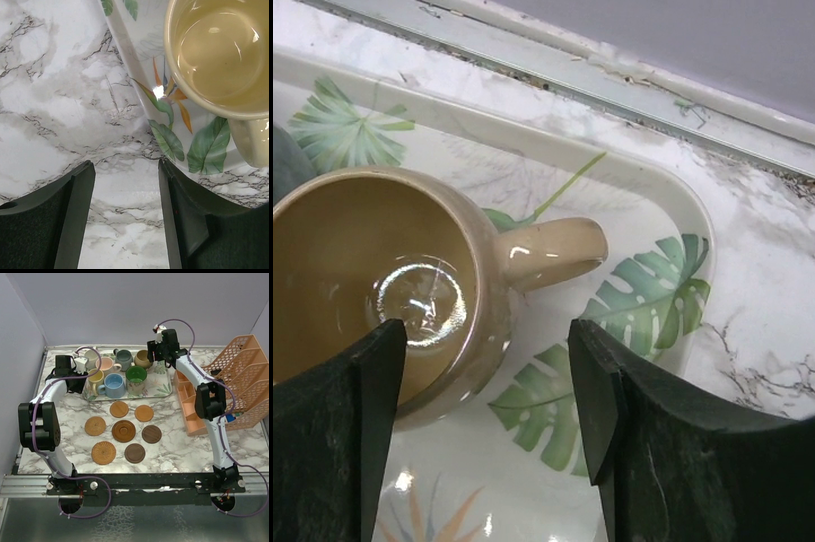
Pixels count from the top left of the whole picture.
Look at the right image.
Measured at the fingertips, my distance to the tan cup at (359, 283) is 69 millimeters.
